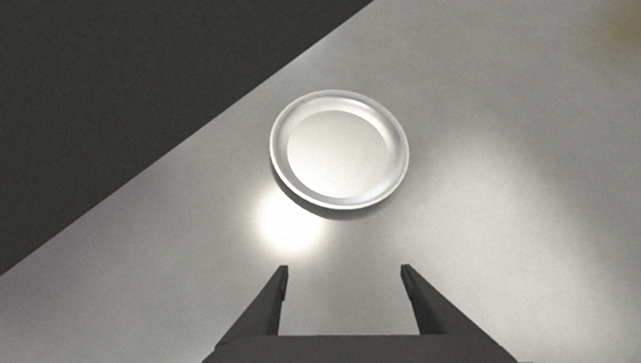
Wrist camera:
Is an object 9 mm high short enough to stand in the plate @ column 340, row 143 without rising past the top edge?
Yep
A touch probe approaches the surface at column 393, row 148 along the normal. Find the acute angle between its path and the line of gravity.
24 deg
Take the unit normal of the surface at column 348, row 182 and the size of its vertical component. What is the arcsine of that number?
90 deg
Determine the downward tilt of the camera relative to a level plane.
63 deg
